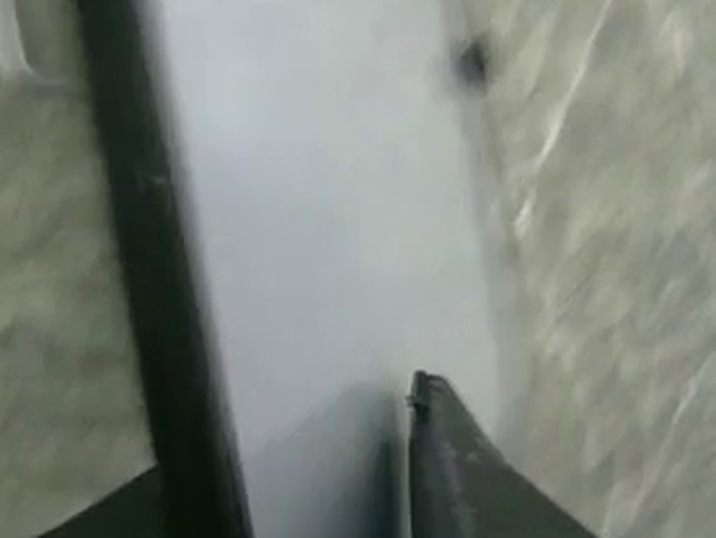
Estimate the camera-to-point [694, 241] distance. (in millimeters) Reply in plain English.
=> The estimated depth of point [694, 241] from the camera is 480mm.
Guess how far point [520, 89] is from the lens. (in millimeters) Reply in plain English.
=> The camera is separated from point [520, 89] by 418mm.
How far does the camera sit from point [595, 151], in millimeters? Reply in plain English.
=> Point [595, 151] has a depth from the camera of 443mm.
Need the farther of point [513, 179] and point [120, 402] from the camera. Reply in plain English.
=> Of point [513, 179] and point [120, 402], the one sitting further away is point [513, 179].
